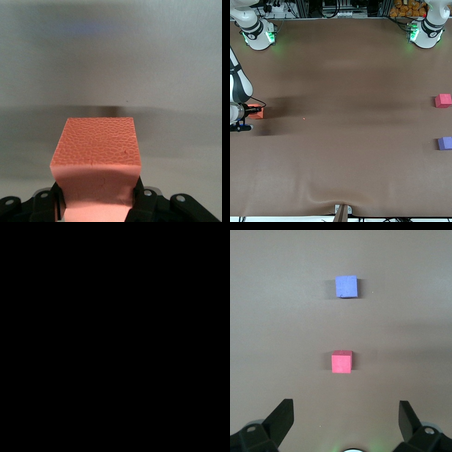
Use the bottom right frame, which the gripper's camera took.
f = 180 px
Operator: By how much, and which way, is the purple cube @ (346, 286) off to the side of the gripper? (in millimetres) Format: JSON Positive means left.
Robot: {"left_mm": 23}
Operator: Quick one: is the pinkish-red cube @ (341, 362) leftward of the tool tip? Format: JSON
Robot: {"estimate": true}
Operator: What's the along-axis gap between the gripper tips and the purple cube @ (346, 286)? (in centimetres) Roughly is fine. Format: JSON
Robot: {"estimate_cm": 37}
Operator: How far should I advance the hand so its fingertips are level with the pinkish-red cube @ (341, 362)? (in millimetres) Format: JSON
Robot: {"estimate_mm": 403}
